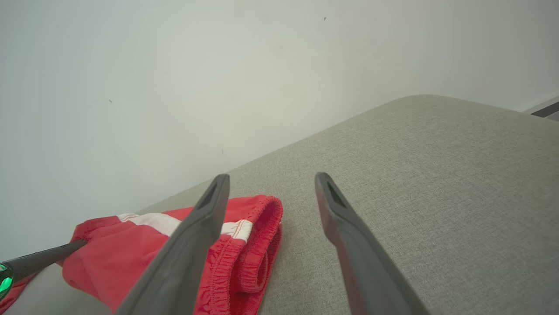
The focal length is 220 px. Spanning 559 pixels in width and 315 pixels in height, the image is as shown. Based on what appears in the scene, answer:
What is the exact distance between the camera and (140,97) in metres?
0.520

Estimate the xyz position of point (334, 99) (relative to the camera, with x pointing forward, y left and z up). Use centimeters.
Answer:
(59.4, -14.9, 20.9)

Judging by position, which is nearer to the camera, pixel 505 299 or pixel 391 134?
pixel 505 299

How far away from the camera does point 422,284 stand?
0.521 ft

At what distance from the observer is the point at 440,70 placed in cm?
58.5

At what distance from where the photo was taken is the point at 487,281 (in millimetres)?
145

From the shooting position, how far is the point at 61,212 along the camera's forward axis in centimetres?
58.3

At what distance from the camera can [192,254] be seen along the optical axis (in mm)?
72

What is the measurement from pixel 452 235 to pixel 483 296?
2.08 inches

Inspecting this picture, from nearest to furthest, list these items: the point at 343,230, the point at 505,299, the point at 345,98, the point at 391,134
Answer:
the point at 343,230 < the point at 505,299 < the point at 391,134 < the point at 345,98

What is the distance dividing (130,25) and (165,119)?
213 millimetres

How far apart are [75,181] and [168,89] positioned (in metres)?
0.361

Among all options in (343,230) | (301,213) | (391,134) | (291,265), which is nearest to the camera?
(343,230)

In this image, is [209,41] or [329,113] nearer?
[209,41]

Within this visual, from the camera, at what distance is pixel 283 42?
51.9cm

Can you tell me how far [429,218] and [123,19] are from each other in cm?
67.5

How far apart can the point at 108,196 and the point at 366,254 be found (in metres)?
0.732

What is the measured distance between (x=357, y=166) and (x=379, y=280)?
28.5cm

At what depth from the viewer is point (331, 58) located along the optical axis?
1.799ft

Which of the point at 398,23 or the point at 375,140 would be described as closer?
the point at 375,140

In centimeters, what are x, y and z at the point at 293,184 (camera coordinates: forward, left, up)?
(34.4, -2.1, -1.5)

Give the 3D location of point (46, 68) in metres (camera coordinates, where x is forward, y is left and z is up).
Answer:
(0.463, 0.541, 0.248)

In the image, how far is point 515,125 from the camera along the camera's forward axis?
0.266 m
